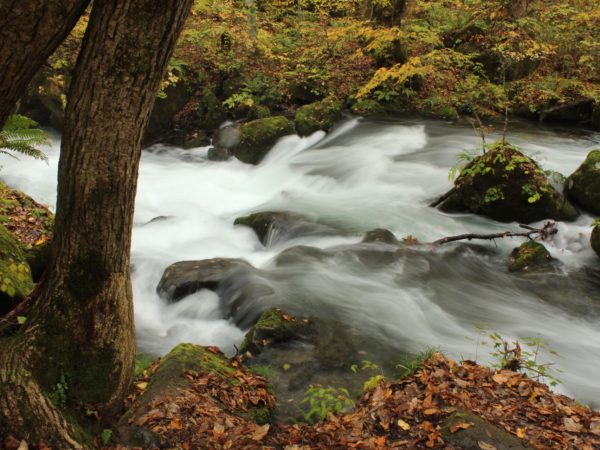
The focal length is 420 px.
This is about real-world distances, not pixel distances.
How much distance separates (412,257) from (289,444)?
502cm

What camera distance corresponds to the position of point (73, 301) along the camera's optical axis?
283 centimetres

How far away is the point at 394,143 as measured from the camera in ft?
41.1

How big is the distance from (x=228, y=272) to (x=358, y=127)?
29.4 ft

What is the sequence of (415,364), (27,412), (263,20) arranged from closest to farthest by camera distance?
(27,412) < (415,364) < (263,20)

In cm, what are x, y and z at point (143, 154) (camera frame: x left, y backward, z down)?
(516, -1386, -232)

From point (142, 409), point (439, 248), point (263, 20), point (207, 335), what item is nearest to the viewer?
point (142, 409)

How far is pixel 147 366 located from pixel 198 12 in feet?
52.6

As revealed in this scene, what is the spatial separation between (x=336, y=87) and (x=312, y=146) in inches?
147

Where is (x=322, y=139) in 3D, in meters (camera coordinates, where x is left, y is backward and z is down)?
(-0.73, -13.64, -2.78)

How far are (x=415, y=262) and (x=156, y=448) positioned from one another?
5.53 m

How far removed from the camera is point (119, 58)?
239 centimetres

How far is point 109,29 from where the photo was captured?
2346 mm

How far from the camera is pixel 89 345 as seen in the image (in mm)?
2907

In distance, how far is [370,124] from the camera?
13.9 m

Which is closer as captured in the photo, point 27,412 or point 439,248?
point 27,412

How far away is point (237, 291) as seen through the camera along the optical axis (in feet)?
19.3

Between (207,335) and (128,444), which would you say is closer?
(128,444)

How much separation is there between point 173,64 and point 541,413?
14.8 metres

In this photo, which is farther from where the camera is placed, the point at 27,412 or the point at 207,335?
the point at 207,335

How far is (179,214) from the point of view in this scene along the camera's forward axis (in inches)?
403

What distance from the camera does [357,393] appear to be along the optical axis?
3925 millimetres

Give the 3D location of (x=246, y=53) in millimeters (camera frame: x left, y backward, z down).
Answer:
(2089, -16511, -6751)
